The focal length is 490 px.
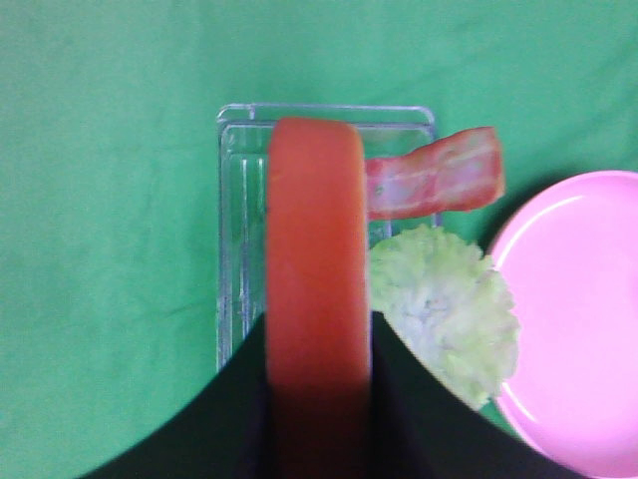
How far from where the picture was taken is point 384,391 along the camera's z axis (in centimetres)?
9.0

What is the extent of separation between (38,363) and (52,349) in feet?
0.035

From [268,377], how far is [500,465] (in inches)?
1.56

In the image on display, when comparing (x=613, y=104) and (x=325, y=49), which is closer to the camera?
(x=325, y=49)

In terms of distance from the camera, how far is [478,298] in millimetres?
273

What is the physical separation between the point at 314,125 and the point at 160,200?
24.1cm

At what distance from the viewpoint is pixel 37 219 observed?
0.981 ft

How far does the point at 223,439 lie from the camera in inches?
2.69

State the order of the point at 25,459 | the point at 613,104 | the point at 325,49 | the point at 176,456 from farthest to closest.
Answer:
1. the point at 613,104
2. the point at 325,49
3. the point at 25,459
4. the point at 176,456

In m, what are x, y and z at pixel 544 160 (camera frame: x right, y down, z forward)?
(0.171, -0.043, 0.373)

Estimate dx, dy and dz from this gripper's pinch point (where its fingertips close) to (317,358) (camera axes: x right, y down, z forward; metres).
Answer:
(0.000, -0.008, -0.037)

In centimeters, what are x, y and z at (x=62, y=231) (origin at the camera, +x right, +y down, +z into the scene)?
(-15.4, 0.8, 30.1)

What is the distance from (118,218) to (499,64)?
29.4 centimetres

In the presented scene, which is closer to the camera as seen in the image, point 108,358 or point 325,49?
point 108,358

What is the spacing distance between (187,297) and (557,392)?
26.3 cm

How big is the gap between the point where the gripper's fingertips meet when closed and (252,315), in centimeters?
20.3

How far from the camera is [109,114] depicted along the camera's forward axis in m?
0.314

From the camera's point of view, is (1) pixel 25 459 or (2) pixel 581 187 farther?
(2) pixel 581 187

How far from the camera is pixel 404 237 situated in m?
0.310

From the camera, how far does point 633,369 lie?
36.2cm

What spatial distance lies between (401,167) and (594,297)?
17.3cm

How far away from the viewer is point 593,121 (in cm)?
38.5

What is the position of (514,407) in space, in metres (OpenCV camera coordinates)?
(0.132, 0.126, 0.330)

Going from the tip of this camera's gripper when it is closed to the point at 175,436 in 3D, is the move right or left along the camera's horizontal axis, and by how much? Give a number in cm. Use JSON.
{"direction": "left", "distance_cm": 2.0}

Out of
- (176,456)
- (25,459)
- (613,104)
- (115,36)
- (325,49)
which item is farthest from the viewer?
(613,104)

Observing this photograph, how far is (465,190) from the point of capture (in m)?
0.275

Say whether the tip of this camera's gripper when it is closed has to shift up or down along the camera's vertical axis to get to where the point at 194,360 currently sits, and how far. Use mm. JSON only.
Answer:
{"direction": "down", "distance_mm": 57}
